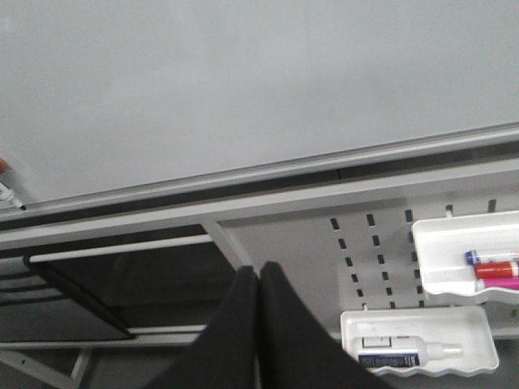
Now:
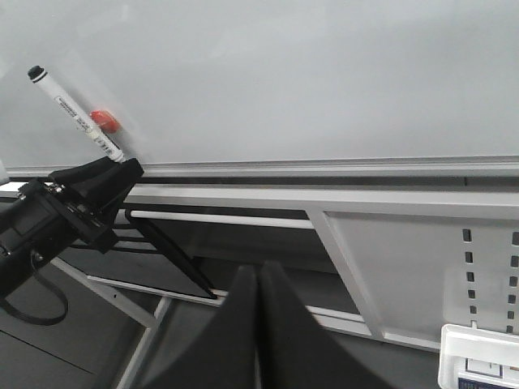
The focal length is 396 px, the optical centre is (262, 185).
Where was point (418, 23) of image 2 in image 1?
[251, 54]
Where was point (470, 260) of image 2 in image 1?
[344, 246]
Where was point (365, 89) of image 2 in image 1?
[226, 109]
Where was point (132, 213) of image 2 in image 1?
[31, 259]
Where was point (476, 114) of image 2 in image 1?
[311, 121]
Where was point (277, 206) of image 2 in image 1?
[175, 223]
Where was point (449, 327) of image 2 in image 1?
[347, 315]
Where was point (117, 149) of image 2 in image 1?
[7, 189]
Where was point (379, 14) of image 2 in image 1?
[221, 49]
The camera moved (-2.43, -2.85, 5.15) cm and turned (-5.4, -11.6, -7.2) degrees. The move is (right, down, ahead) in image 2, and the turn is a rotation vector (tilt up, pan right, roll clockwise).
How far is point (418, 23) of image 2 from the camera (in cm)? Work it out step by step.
In image 1: (251, 54)
Lens distortion: small
Corrected for the turn = (251, 54) rotated by (5.4, 11.6, 7.2) degrees = (353, 13)
Shift in x = 353 - 418 = -65 px
Pixels from centre = 353 - 262 = 91 px
Depth = (focal length * move right - pixels from centre * move ahead) / shift = (396 * (-2.43) - 91 * 5.15) / (-65) = (-962.28 - 468.65) / (-65) = -1430.93 / (-65) = 22.0 cm
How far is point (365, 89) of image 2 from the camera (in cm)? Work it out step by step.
In image 1: (226, 109)
Lens distortion: small
Corrected for the turn = (226, 109) rotated by (5.4, 11.6, 7.2) degrees = (319, 70)
Shift in x = 319 - 365 = -46 px
Pixels from centre = 319 - 262 = 57 px
Depth = (focal length * move right - pixels from centre * move ahead) / shift = (396 * (-2.43) - 57 * 5.15) / (-46) = (-962.28 - 293.55) / (-46) = -1255.83 / (-46) = 27.3 cm
